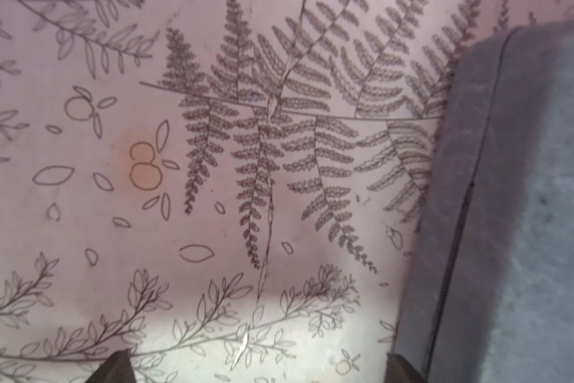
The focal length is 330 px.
in gripper frame, up/down to the grey-blue case at (567,231)?
1) up 1.5 in
2) down 1.5 in
1
How far does the arm still need to advance before the fingertips are even with the grey-blue case at (567,231)?
0.3 in
Relative to my fingertips, how far to the side is the grey-blue case at (567,231)?
1) right 3.1 in
2) left 3.1 in
1
